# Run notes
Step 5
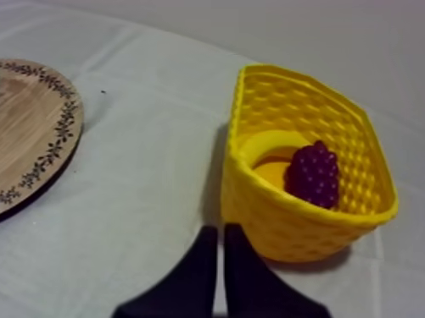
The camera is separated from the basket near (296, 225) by 25.7 centimetres.
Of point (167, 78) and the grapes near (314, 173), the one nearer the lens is the grapes near (314, 173).
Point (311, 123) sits 42.6 centimetres from the camera.
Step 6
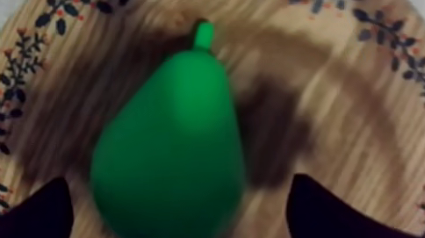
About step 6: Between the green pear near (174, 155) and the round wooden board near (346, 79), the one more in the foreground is the green pear.
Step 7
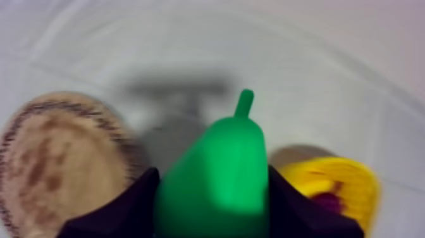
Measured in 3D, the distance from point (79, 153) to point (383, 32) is 66.6 centimetres.
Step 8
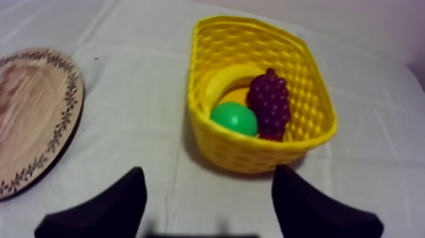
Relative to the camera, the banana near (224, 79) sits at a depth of 37.4 centimetres.
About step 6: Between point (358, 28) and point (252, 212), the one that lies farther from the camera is point (252, 212).
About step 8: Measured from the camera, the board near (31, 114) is 29.8 centimetres away.
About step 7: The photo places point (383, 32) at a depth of 45.7 centimetres.
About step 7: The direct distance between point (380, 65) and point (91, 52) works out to 56.8 centimetres.
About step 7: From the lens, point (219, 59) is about 38.8 centimetres away.
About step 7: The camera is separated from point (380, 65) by 44.7 centimetres.
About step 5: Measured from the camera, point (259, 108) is 40.6 centimetres away.
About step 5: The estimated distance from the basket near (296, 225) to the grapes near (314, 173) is 12.5 centimetres.
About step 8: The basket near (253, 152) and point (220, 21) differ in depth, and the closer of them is the basket near (253, 152).
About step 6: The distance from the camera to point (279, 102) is 16.2 centimetres.
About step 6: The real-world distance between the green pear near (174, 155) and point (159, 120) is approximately 1.3 centimetres.
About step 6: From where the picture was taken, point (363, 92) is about 15.9 centimetres away.
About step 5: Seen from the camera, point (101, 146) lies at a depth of 36.9 centimetres.
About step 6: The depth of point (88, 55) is 14.8 centimetres.
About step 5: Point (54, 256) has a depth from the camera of 26.1 centimetres.
